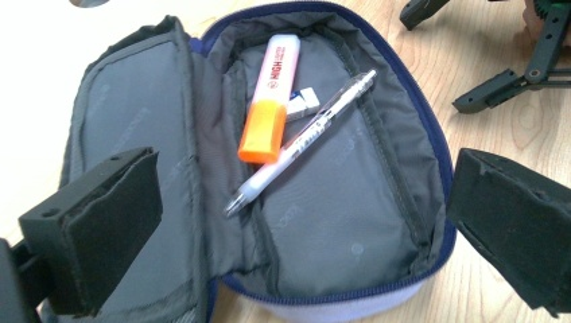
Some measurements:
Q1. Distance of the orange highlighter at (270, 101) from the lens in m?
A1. 0.193 metres.

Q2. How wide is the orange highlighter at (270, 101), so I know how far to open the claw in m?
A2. 0.024 metres.

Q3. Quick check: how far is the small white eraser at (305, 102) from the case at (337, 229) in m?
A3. 0.092 metres.

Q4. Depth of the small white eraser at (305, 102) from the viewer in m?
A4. 0.212 metres.

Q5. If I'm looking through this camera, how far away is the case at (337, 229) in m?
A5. 0.179 metres.

